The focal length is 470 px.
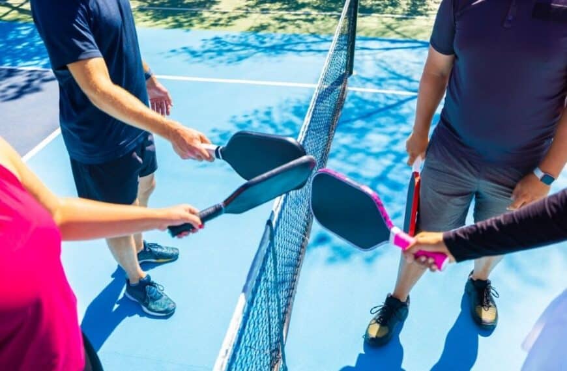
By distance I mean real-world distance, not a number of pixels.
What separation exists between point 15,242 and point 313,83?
5190 mm

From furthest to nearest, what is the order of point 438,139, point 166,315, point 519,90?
point 166,315 > point 438,139 > point 519,90

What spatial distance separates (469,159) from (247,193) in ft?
4.18

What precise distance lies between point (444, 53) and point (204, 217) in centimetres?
150

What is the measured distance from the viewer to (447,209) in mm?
2695

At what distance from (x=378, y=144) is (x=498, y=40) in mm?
2867

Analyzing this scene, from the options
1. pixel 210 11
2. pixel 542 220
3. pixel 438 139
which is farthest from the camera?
pixel 210 11

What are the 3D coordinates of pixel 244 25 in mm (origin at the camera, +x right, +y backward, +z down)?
(-704, -8344, -2868)

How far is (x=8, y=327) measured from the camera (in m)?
1.29

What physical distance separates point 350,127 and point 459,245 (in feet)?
11.7

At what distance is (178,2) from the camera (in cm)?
956

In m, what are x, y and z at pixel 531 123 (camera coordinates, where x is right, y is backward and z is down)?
(1.22, -2.30, -0.31)

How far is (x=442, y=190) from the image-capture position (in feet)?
8.75

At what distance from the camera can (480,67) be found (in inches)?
88.0

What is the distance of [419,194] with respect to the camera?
2.80 m

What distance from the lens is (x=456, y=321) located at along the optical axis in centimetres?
318

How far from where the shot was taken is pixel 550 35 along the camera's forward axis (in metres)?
2.04

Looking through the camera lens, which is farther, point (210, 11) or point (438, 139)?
point (210, 11)

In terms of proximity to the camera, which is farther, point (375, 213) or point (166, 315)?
point (166, 315)

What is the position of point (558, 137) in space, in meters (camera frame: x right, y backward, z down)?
(1.37, -2.32, -0.24)

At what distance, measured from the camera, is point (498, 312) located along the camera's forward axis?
3.23 metres

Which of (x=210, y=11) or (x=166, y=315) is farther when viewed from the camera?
(x=210, y=11)

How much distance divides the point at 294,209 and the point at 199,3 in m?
7.40
